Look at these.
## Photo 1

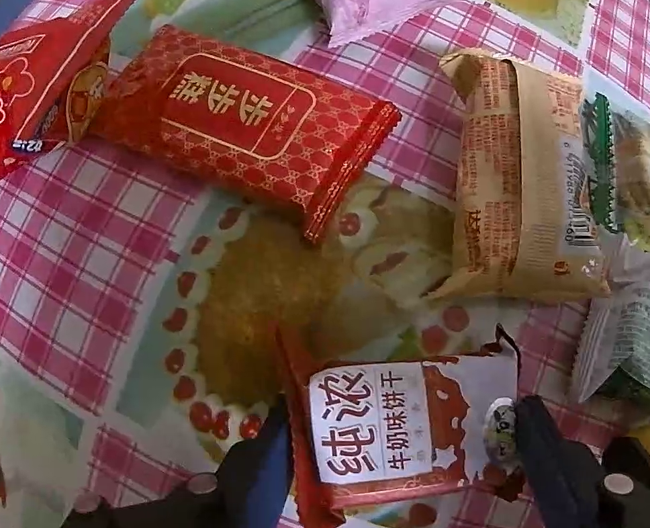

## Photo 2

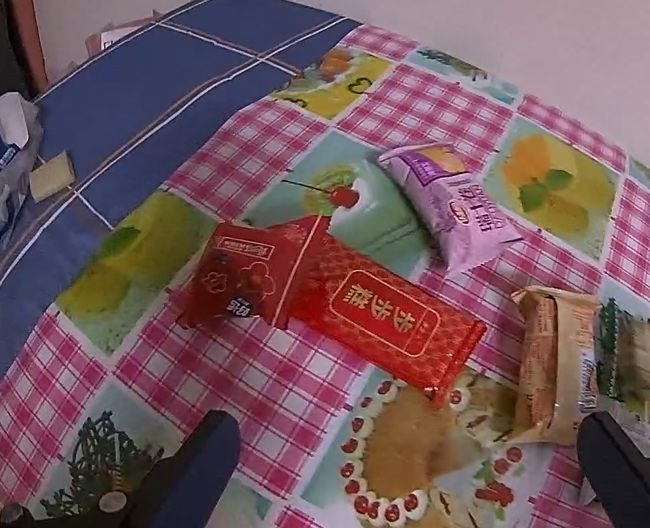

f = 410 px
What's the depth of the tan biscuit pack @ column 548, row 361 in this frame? 0.195 metres from the camera.
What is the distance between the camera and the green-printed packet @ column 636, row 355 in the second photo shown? Looks like 0.205 metres.
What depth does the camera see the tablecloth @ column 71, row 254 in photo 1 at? Estimated at 0.131 metres.
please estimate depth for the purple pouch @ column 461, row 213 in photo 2 It's about 0.242 metres away.
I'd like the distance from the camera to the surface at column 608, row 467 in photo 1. 0.103 metres, roughly.
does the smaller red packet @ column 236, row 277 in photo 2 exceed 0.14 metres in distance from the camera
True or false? True.
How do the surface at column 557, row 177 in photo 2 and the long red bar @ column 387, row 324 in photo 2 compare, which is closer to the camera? It looks like the long red bar @ column 387, row 324 in photo 2 is nearer.
